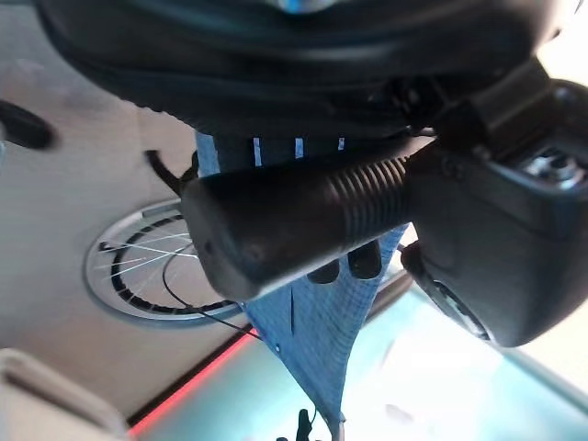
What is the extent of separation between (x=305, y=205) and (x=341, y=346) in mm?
134

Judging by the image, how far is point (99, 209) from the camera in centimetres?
72.6

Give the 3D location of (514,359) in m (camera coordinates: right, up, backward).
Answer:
(0.955, -0.602, -1.277)

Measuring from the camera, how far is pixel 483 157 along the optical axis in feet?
0.266

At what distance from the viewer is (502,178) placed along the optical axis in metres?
0.081

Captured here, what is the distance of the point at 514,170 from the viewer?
80mm

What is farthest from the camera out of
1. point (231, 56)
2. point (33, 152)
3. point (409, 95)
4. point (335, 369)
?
point (33, 152)

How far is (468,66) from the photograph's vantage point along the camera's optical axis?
0.077 metres

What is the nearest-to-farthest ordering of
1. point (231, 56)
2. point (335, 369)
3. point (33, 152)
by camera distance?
point (231, 56) < point (335, 369) < point (33, 152)

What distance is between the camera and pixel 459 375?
1276 millimetres

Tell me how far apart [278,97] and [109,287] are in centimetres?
92.9

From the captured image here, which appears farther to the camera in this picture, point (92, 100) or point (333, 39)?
point (92, 100)

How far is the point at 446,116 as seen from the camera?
0.076 m

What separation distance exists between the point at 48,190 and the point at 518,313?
2.934 ft

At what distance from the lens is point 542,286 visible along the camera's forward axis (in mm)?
87

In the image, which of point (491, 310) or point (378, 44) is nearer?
point (378, 44)

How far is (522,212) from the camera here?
3.16 inches

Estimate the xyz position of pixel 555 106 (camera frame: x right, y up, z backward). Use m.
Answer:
(0.074, 0.036, -0.082)

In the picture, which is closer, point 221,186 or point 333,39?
point 333,39

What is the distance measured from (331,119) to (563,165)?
0.223 ft

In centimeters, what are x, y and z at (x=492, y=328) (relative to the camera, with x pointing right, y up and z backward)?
(7.1, -3.8, -10.7)

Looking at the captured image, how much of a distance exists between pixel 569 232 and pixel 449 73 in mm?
55
